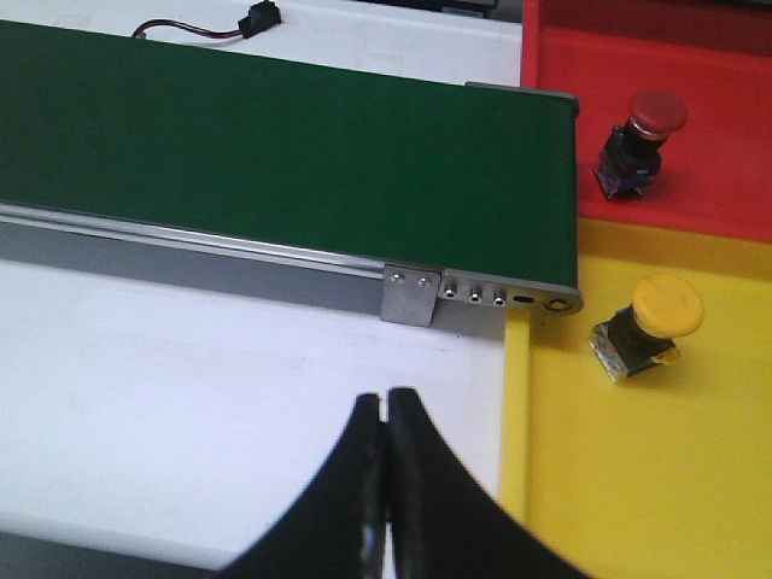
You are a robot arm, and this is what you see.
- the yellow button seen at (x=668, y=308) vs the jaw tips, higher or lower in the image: higher
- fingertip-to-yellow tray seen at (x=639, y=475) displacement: 15 cm to the right, 16 cm down, 19 cm forward
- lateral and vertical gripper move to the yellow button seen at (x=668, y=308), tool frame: 15 cm to the right, 6 cm down
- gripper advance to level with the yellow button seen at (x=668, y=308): 20 cm
